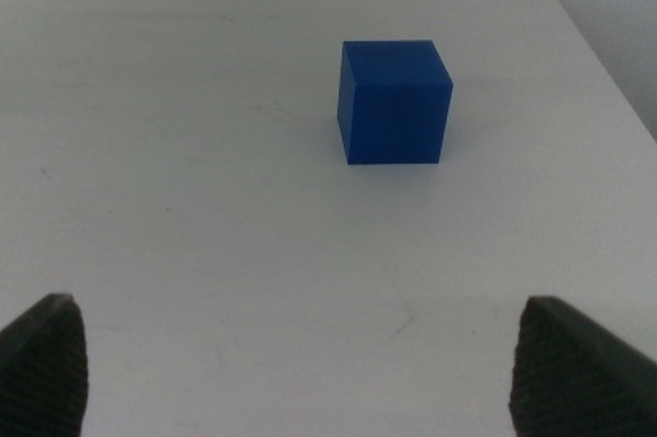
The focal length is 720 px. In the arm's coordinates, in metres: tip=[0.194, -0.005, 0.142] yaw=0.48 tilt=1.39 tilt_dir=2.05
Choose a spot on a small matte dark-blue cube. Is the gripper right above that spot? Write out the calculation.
Small matte dark-blue cube: pixel (395, 77)
Where the gripper would land: below the image
Gap right in the image: about 0.061 m
Gap up in the image: about 0.259 m
Image right, in the arm's axes = (cos(yaw), sin(yaw)) = (cos(0.48), sin(0.48)) = (0.887, 0.462)
Image up, in the arm's axes = (-sin(yaw), cos(yaw)) = (-0.462, 0.887)
Move = gap right * image right + gap up * image up = 0.061 * (0.887, 0.462) + 0.259 * (-0.462, 0.887) = (-0.066, 0.258) m
Target = tip + move = (0.194, -0.005) + (-0.066, 0.258) = (0.128, 0.253) m
Length of the move = sqrt((-0.066)^2 + 0.258^2) = 0.266 m
Lined up (within 0.02 m)? 0.266 >= 0.02, so no
